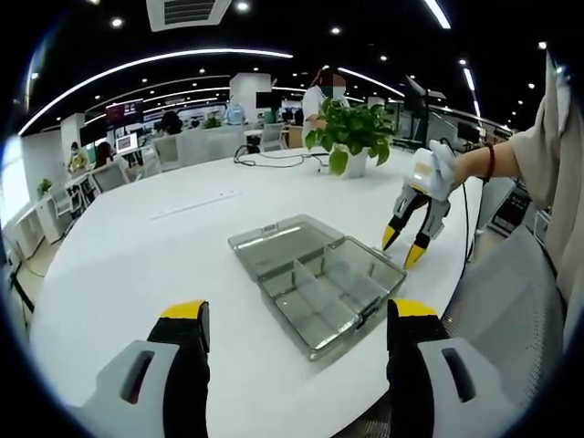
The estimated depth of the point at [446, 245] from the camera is 33.7 cm.
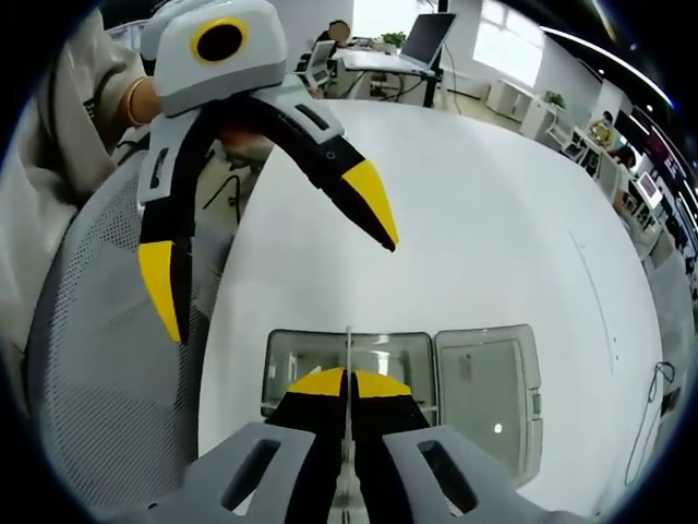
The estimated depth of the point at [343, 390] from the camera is 8.7 cm.
